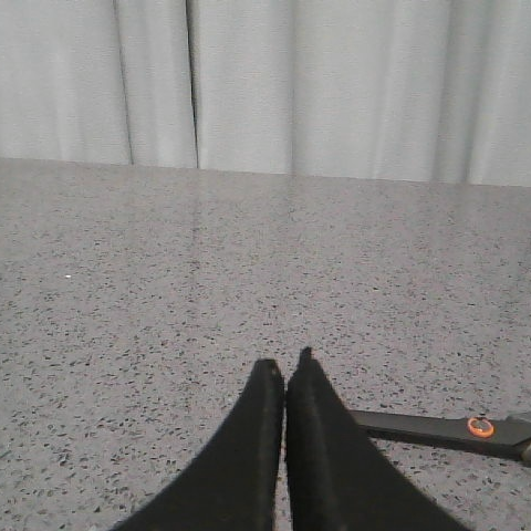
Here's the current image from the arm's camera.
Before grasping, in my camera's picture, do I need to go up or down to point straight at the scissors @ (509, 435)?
Down
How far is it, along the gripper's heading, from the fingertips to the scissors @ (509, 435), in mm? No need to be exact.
88 millimetres
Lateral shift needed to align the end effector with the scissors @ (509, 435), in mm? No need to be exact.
93 millimetres to the right
